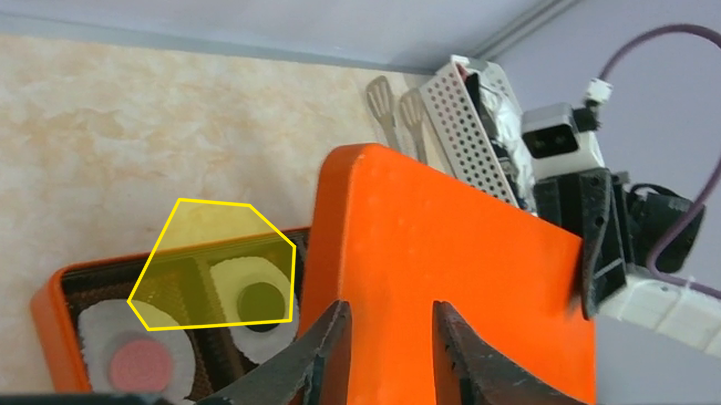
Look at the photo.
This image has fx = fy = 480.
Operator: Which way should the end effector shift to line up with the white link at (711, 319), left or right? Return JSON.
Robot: {"value": "right"}
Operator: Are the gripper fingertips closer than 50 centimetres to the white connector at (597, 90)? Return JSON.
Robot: {"value": true}
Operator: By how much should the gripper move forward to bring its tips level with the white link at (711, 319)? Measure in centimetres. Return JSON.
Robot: {"value_cm": 15.8}
